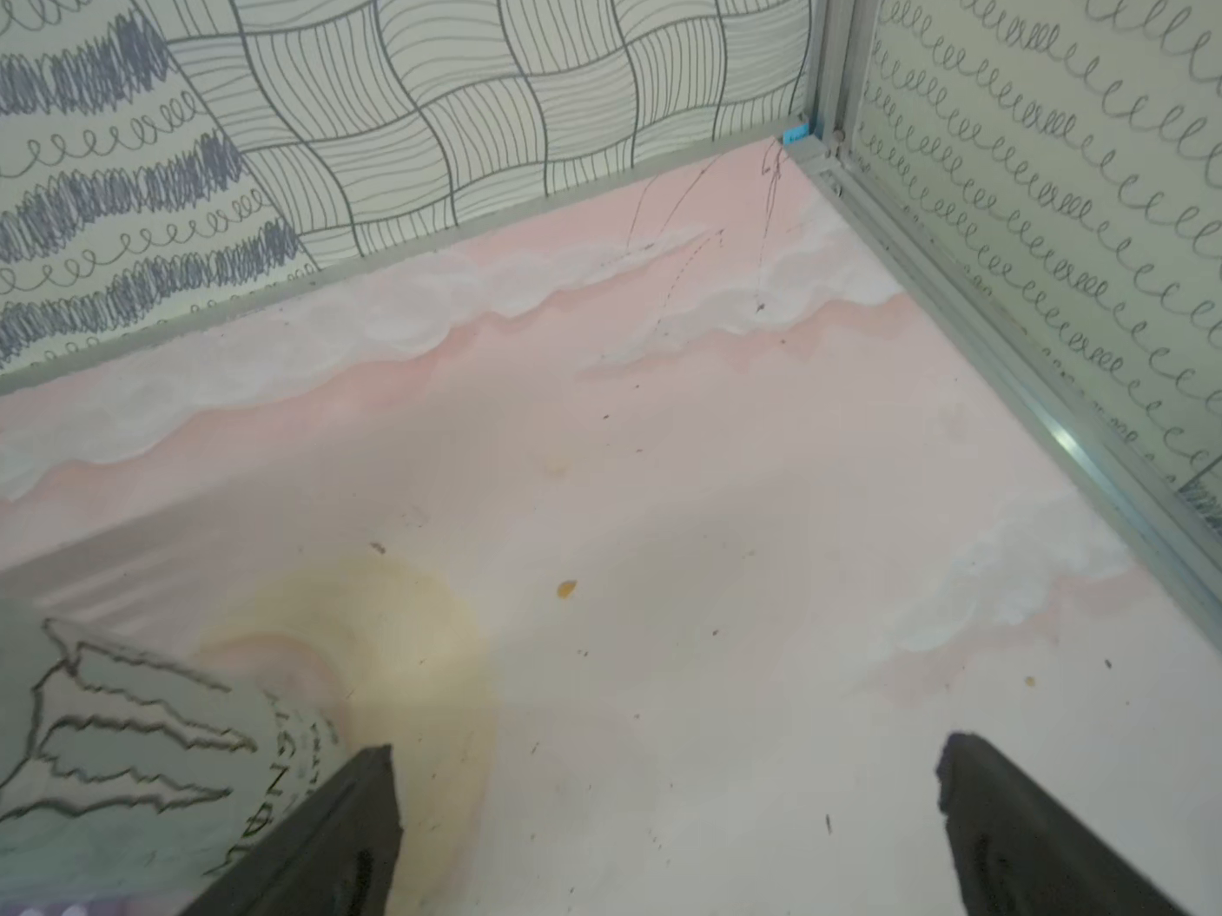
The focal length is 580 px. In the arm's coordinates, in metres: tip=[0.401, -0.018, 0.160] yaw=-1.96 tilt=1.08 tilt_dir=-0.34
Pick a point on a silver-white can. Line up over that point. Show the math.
Silver-white can: pixel (64, 762)
Going straight down, the gripper lands at: (700, 832)
Offset right in the picture ≈ -0.133 m
Offset up in the picture ≈ 0.005 m
Picture right, in the arm's axes = (cos(yaw), sin(yaw)) = (cos(-1.96), sin(-1.96)) = (-0.379, -0.925)
Picture up, in the arm's axes = (-sin(yaw), cos(yaw)) = (0.925, -0.379)
Move = offset right · picture right + offset up · picture up = -0.133 · (-0.379, -0.925) + 0.005 · (0.925, -0.379) = (0.055, 0.121) m
New position = tip + move = (0.401, -0.018) + (0.055, 0.121) = (0.456, 0.103) m
Length of the move = √(0.055² + 0.121²) = 0.133 m
Already lined up (within 0.02 m)? 0.133 ≥ 0.02, so no
